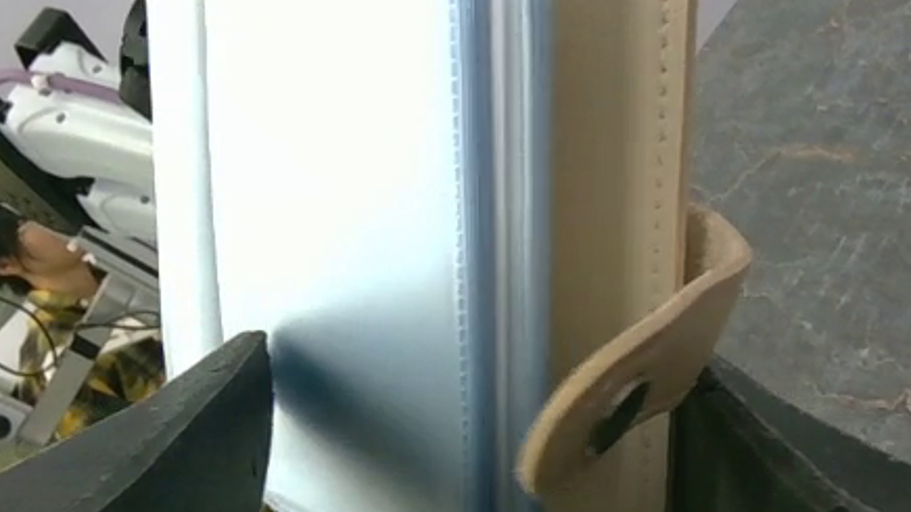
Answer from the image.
For the slowest grab of the beige cover at x=634, y=216, should the gripper parked at the right or left edge of the picture be used? Left.
Would the beige cover at x=634, y=216 mostly fit inside a crop of the image's right half? Yes.
